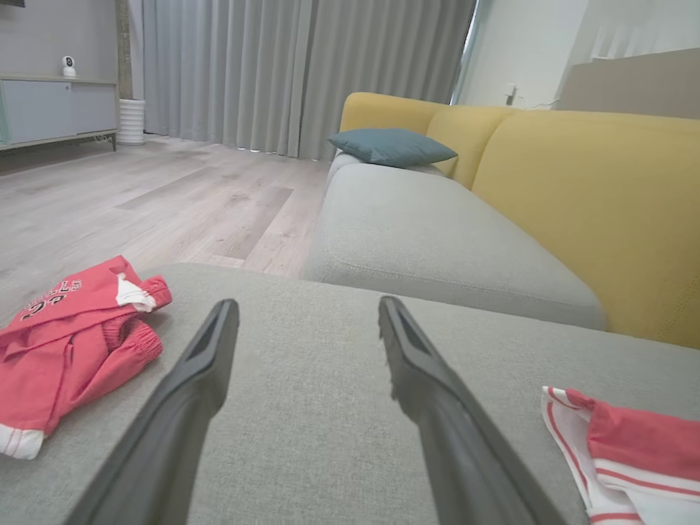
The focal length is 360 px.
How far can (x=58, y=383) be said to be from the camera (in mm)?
222

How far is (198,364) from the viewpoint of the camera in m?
0.07

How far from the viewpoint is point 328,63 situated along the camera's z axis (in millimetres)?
3389

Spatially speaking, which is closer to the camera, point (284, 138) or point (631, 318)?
point (631, 318)

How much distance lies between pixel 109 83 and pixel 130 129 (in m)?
0.52

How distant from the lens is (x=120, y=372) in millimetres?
247

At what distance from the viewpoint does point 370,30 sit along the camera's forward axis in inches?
129.40

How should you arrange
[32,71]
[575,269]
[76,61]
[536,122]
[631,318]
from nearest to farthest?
[631,318] → [575,269] → [536,122] → [32,71] → [76,61]

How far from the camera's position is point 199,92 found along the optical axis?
3444 millimetres

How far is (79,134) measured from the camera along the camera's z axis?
7.119ft

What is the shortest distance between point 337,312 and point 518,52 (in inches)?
94.55

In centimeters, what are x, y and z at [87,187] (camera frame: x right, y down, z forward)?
(-138.8, -40.7, 173.7)

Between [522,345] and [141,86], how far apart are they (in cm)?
406.9

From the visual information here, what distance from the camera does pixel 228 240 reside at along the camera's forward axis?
144.3cm

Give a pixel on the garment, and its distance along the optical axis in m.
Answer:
[656,452], 0.255 m

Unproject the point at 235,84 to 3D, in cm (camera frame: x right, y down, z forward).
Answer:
(-111.2, -174.6, 342.0)

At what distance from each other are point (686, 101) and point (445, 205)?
0.72m

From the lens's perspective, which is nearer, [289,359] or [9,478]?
[9,478]
